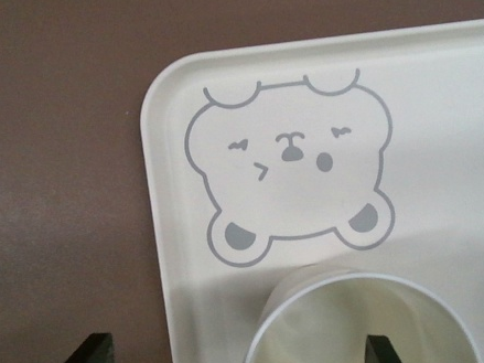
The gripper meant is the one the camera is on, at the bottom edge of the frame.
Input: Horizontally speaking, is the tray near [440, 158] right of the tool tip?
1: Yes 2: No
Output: 1
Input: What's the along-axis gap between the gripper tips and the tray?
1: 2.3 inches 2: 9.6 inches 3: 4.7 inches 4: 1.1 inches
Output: 1
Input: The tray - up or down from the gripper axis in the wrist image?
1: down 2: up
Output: 2
